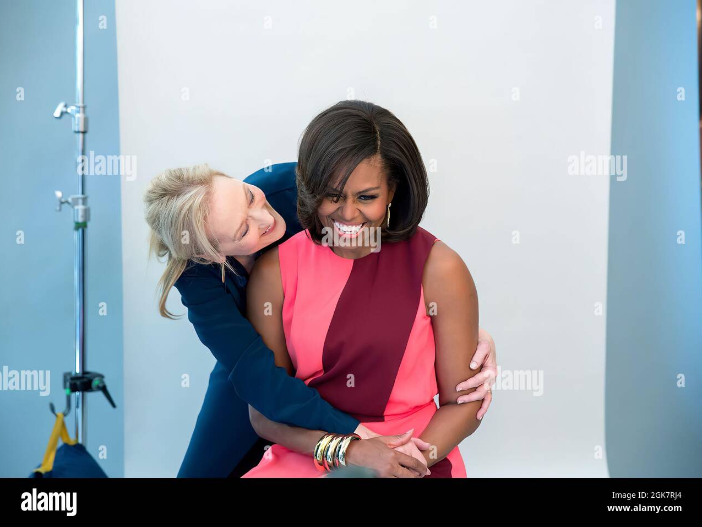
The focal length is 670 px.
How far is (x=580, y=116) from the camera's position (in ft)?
8.21

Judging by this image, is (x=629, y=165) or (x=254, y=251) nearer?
(x=254, y=251)

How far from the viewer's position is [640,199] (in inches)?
100

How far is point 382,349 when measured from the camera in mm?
1605

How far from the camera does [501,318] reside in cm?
257

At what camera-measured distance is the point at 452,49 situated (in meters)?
2.45

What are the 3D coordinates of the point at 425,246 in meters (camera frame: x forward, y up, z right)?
(1.64, 0.04, 0.18)

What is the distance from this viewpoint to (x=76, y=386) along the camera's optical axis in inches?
81.5

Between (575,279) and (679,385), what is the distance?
59 centimetres

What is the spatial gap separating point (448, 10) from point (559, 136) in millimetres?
616

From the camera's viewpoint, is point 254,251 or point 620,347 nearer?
point 254,251

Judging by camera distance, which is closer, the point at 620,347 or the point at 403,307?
the point at 403,307

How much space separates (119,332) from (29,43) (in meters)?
1.12

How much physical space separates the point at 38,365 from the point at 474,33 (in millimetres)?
2060

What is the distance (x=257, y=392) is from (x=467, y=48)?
1.54 meters

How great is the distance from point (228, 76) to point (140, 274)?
82cm

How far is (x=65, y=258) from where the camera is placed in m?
2.55

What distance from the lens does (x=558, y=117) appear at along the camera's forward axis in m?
2.50

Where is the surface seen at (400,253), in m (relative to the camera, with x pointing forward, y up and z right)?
(1.65, 0.02, 0.12)

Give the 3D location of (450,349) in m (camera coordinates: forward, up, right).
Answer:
(1.62, -0.21, 0.24)

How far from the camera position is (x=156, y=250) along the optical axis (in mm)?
1665
